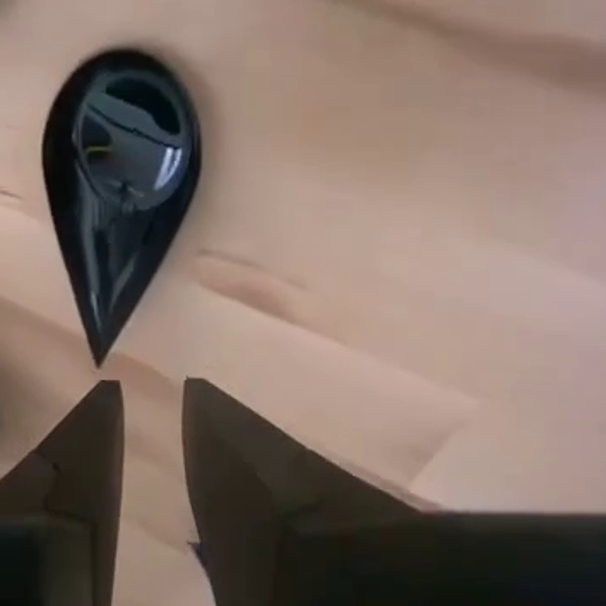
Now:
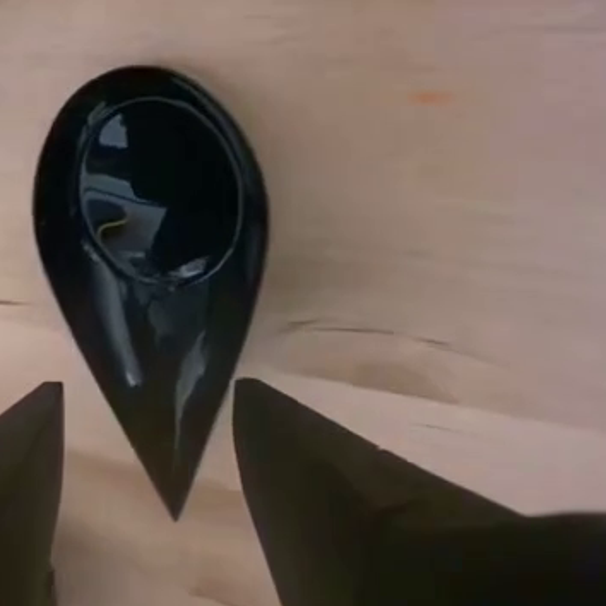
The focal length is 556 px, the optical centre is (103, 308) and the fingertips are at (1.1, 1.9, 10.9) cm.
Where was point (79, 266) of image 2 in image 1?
[69, 178]
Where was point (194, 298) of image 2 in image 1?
[138, 219]
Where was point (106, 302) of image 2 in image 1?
[83, 210]
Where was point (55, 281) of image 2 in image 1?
[50, 186]
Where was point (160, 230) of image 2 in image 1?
[128, 167]
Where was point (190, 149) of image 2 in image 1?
[161, 114]
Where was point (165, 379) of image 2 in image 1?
[111, 274]
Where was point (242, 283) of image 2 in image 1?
[170, 215]
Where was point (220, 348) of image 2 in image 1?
[148, 259]
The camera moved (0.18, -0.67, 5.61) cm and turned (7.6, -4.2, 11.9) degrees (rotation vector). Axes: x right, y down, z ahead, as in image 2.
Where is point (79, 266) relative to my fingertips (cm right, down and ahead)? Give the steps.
In image 1: (69, 178)
Lens distortion: small
Corrected for the turn = (69, 178) rotated by (-7.6, 4.2, -11.9) degrees = (92, 259)
Disparity in x = 92 - 79 = 13 px
Pixels from centre = 92 - 103 = -11 px
Depth = (focal length * move right - pixels from centre * move ahead) / disparity = (556 * 0.18 - (-11) * 5.61) / 13 = (100.08 - (-61.71)) / 13 = 161.79 / 13 = 12.4 cm
Right of the camera = (x - centre x) * depth / focal length = (79 - 103) * 12.4 / 556 = -0.5 cm
Down from the camera = (y - centre y) * depth / focal length = (266 - 308) * 12.4 / 556 = -0.9 cm
From the fingertips = (right, down, depth) - fingertips = (-0.5, -0.9, 12.4) - (1.1, 1.9, 10.9) = (-1.6, -2.8, 1.5) cm
Between the fingers? no
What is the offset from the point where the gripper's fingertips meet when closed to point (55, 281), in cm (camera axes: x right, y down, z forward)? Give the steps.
In image 1: (50, 186)
Lens distortion: small
Corrected for the turn = (50, 186) rotated by (-7.6, 4.2, -11.9) degrees = (75, 270)
Disparity in x = 75 - 55 = 20 px
Pixels from centre = 75 - 103 = -28 px
Depth = (focal length * move right - pixels from centre * move ahead) / disparity = (556 * 0.18 - (-28) * 5.61) / 20 = (100.08 - (-157.08)) / 20 = 257.16 / 20 = 12.9 cm
Right of the camera = (x - centre x) * depth / focal length = (55 - 103) * 12.9 / 556 = -1.1 cm
Down from the camera = (y - centre y) * depth / focal length = (281 - 308) * 12.9 / 556 = -0.6 cm
From the fingertips = (right, down, depth) - fingertips = (-1.1, -0.6, 12.9) - (1.1, 1.9, 10.9) = (-2.2, -2.5, 2.0) cm
Between the fingers? no
